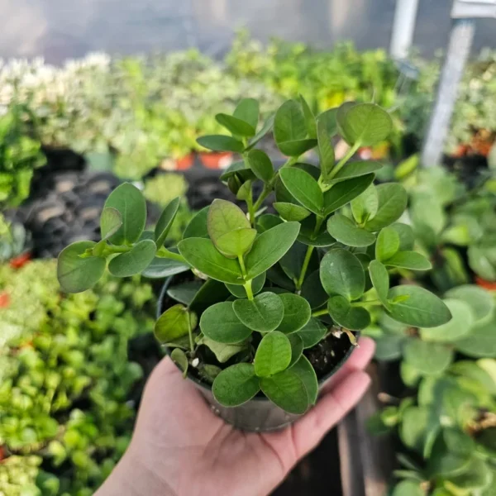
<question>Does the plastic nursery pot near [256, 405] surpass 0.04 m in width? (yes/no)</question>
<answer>yes</answer>
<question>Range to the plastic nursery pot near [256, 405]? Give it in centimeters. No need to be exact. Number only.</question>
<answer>35</answer>
